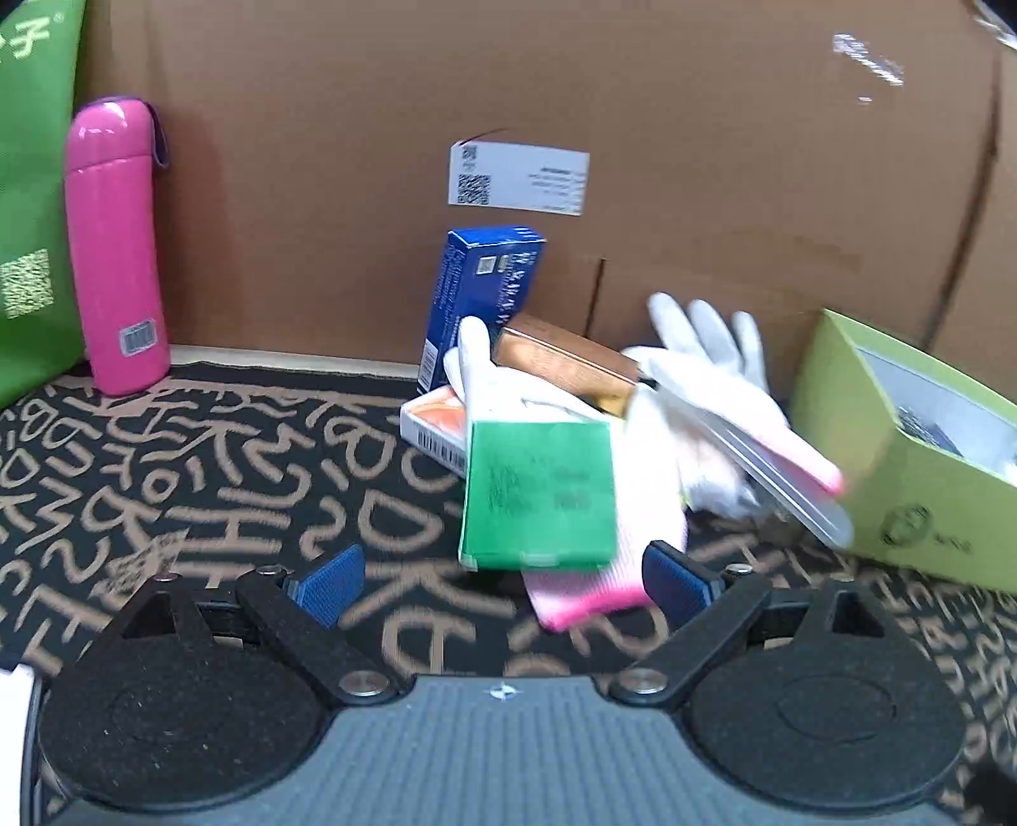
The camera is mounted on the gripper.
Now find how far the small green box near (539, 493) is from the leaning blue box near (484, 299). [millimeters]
116
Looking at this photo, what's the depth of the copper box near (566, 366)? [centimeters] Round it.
26
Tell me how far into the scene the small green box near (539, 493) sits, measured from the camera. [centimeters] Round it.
18
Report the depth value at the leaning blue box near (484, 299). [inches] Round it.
10
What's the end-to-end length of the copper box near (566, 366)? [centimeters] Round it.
8
